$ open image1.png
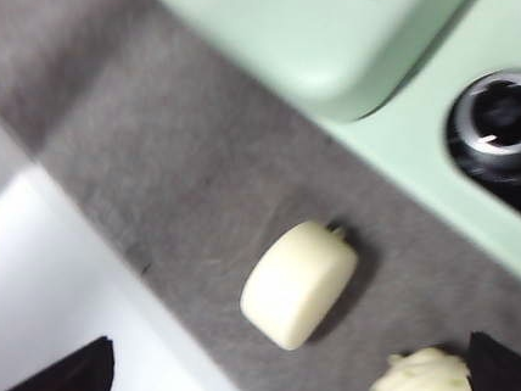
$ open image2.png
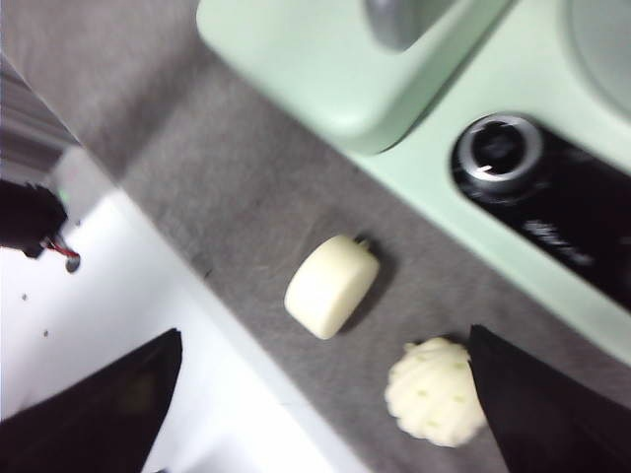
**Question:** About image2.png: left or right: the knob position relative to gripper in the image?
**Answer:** right

